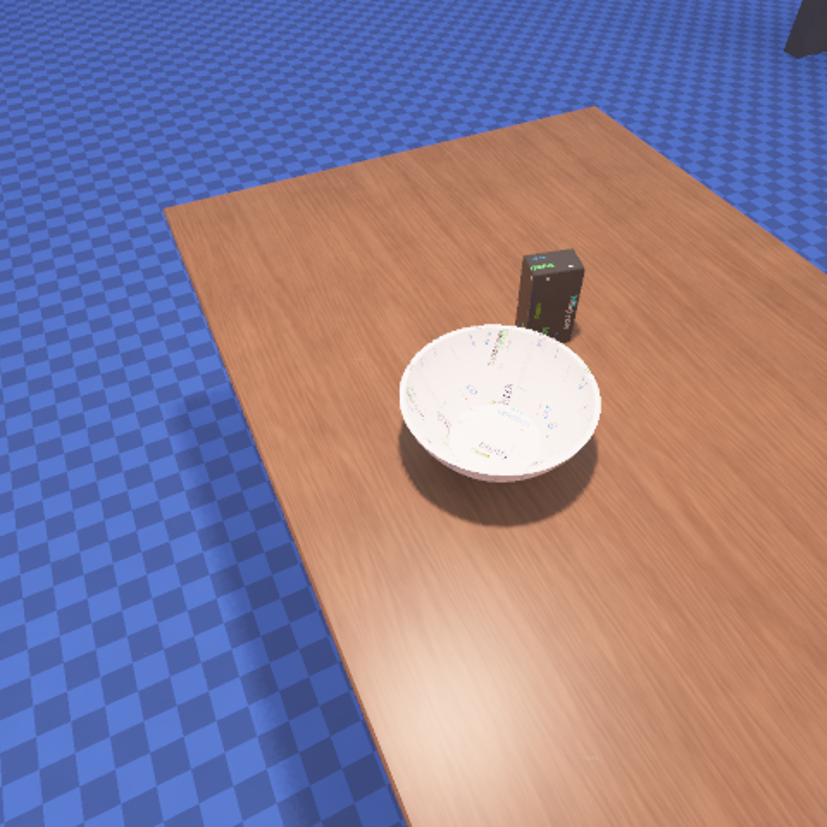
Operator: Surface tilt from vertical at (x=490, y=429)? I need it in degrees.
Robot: 90
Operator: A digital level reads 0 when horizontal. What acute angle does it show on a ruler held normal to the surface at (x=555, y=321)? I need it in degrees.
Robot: 0
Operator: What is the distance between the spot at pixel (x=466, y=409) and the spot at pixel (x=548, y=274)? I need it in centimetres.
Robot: 12.1
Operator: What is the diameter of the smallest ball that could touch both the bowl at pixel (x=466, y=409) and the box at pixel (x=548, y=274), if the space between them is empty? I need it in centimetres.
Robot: 3.2
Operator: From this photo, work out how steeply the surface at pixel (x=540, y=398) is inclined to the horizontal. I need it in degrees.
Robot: 54
